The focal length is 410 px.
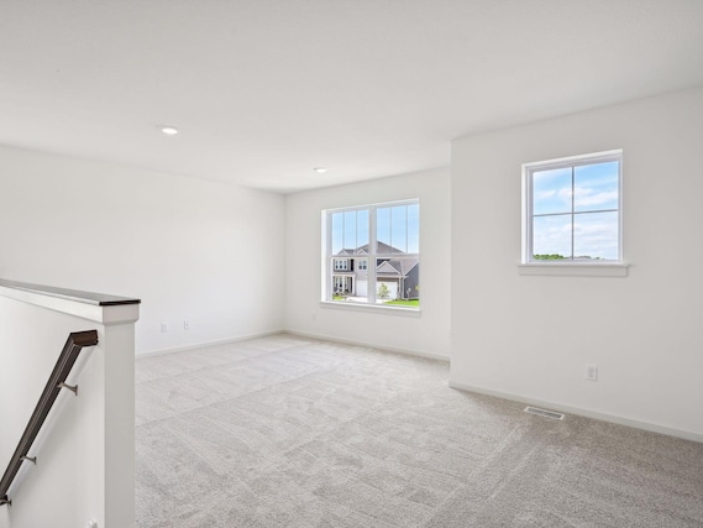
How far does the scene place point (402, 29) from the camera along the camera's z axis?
6.82ft

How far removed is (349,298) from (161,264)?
271cm

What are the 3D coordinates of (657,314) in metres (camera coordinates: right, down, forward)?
(2.20, 0.36, 2.93)

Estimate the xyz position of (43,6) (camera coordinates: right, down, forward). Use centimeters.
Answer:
(-144, -120, 188)

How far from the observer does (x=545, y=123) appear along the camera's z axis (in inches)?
135

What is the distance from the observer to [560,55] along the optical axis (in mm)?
2349

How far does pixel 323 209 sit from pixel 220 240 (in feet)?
5.42

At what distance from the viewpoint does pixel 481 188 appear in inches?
149

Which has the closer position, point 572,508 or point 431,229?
point 572,508

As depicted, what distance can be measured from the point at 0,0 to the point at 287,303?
5521 mm

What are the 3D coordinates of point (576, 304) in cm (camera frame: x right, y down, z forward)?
(180, 33, 327)

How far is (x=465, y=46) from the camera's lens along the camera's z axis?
7.37ft

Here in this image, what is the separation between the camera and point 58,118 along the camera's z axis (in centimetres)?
332

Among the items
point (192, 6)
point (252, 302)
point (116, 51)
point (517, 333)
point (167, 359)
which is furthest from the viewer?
point (252, 302)

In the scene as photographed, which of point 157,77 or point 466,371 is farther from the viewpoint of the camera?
point 466,371

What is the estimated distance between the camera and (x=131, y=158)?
467cm

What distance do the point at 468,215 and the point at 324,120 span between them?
5.26ft

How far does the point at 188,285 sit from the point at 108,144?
7.28 feet

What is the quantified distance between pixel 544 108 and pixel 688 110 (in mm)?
911

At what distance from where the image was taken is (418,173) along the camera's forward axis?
536 centimetres

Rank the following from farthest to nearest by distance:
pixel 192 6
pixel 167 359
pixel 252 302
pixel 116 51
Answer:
pixel 252 302
pixel 167 359
pixel 116 51
pixel 192 6

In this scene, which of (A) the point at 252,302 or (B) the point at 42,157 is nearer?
(B) the point at 42,157

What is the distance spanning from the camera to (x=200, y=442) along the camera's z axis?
279 cm
